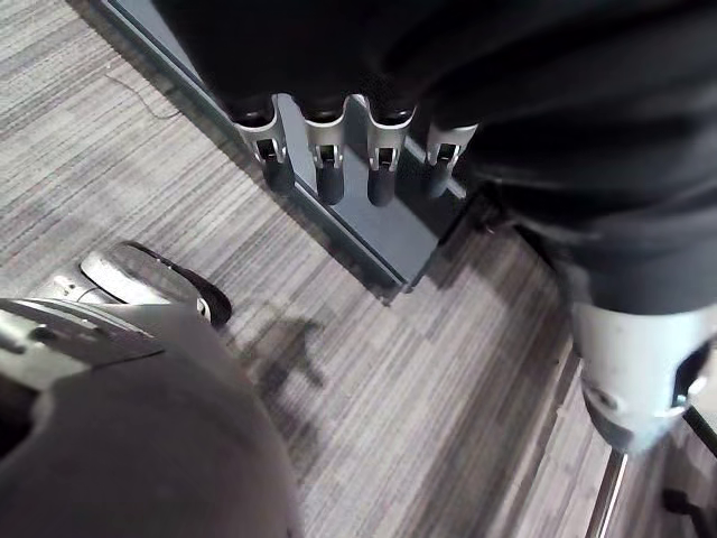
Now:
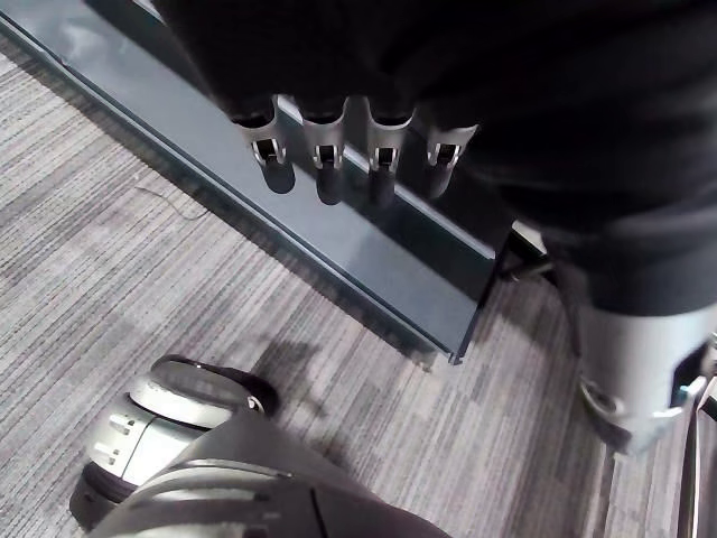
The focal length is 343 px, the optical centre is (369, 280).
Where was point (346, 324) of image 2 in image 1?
[311, 249]
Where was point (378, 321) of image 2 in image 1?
[344, 251]
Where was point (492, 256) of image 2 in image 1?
[463, 195]
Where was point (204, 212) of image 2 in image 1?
[175, 113]
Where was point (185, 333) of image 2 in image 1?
[145, 230]
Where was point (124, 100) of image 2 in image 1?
out of view
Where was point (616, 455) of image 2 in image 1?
[559, 411]
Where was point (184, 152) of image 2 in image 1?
[151, 35]
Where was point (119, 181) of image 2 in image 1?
[90, 67]
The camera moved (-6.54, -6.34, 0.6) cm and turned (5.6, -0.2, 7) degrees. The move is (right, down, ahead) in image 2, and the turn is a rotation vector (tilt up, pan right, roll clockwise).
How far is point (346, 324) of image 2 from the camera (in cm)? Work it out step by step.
Same point in image 1: (311, 249)
Lens distortion: small
Without the rotation = (311, 249) rotated by (-5.6, 0.2, -7) degrees = (311, 290)
Parallax in x = 311 − 346 = -35 px
Pixels from centre = 311 − 369 = -58 px
Depth = (focal length × move right − pixels from centre × move ahead) ÷ parallax = (343 × (-6.54) − (-58) × 0.6) ÷ (-35) = (-2243.22 − (-34.8)) ÷ (-35) = -2208.42 ÷ (-35) = 63.1 cm
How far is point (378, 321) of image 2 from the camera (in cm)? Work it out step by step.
Same point in image 1: (344, 251)
Lens distortion: small
Without the rotation = (344, 251) rotated by (-5.6, 0.2, -7) degrees = (344, 288)
Parallax in x = 344 − 378 = -34 px
Pixels from centre = 344 − 369 = -25 px
Depth = (focal length × move right − pixels from centre × move ahead) ÷ parallax = (343 × (-6.54) − (-25) × 0.6) ÷ (-34) = (-2243.22 − (-15)) ÷ (-34) = -2228.22 ÷ (-34) = 65.5 cm
